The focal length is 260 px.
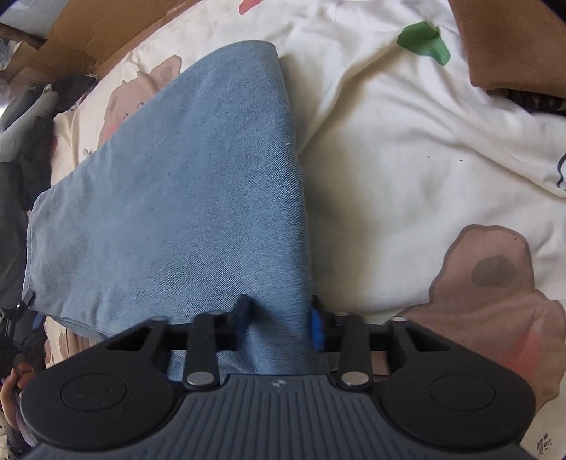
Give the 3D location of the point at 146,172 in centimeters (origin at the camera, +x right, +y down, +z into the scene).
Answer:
(-12.4, -6.3, 20.7)

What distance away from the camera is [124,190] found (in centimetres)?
22.2

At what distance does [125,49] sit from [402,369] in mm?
718

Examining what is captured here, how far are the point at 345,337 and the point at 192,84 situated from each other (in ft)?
0.70

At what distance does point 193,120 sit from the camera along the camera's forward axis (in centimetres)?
17.9

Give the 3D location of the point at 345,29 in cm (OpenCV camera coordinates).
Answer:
(5.4, -19.3, 17.7)

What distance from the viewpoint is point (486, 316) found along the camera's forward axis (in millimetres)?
131

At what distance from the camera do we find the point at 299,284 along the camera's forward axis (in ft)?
0.41

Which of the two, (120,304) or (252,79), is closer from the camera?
(252,79)

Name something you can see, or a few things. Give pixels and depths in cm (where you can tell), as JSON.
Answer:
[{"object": "sheet", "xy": [406, 159], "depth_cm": 15.6}, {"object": "brown cloth", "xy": [512, 42]}, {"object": "jeans", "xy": [176, 184], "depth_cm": 18.6}]

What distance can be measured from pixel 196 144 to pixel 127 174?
0.10m

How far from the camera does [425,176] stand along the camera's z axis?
5.93 inches

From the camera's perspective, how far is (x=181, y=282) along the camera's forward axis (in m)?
0.17

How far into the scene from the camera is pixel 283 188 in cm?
13.7

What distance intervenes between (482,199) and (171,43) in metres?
0.43

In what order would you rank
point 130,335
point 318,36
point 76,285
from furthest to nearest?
1. point 76,285
2. point 318,36
3. point 130,335

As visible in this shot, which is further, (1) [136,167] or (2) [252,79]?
(1) [136,167]

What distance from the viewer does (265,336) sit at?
0.13 m
